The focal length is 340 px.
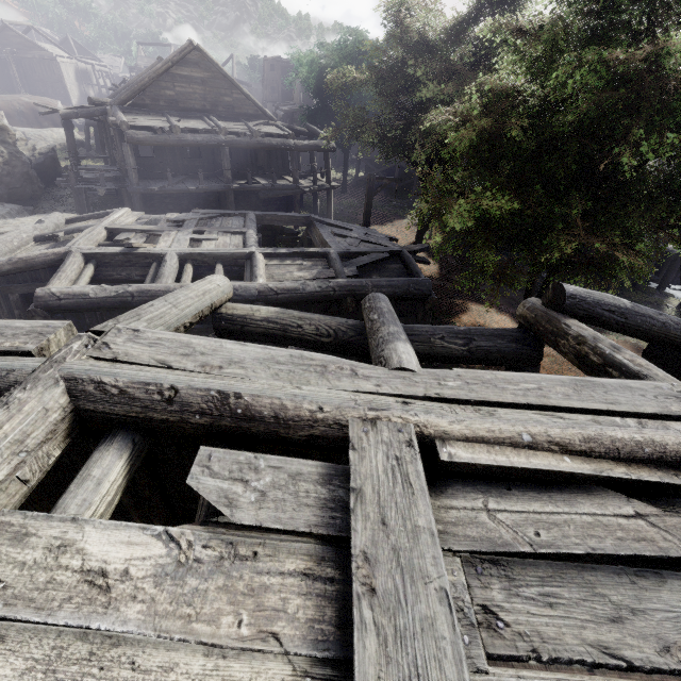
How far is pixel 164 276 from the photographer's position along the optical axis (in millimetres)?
8227

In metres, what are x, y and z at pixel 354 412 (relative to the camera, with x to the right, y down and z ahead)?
(0.09, 0.43, 2.06)

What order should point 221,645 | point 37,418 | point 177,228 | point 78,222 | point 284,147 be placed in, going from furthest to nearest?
point 284,147
point 78,222
point 177,228
point 37,418
point 221,645

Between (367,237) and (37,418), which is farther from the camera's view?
(367,237)

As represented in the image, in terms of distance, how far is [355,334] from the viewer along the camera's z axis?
467cm

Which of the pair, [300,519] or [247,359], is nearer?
[300,519]

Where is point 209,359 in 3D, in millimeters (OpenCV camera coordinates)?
(-917, 130, 2377)

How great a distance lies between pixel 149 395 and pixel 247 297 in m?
6.05

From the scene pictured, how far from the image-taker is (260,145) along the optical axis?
1900 centimetres

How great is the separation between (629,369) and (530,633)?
255 cm

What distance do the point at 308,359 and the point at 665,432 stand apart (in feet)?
7.68

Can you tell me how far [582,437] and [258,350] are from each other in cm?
218

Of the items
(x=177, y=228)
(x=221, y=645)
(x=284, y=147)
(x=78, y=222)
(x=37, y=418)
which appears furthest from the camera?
(x=284, y=147)

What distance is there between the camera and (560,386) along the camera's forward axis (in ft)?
8.19

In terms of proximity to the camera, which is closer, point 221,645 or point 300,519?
point 221,645

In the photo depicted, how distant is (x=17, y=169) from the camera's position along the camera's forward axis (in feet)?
63.0

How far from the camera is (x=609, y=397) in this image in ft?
8.00

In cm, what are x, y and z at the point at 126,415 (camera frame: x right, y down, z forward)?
(-129, 45, 205)

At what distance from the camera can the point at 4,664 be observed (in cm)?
118

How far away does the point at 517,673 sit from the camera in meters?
1.28

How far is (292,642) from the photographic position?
128 cm

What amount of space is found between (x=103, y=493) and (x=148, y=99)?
2214 centimetres

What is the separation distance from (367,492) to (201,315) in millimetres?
2954
